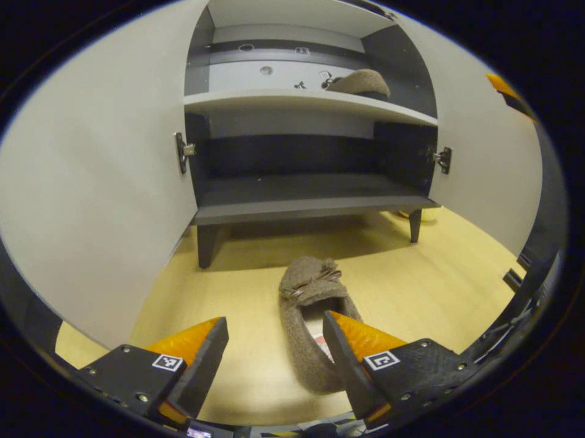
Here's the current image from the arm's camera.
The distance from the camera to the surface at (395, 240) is 39.7cm.
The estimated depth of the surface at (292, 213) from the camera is 26.5cm.
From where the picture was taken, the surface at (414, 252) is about 35.8cm away.
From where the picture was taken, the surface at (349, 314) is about 20.4cm away.
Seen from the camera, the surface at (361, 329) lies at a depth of 10.7cm.
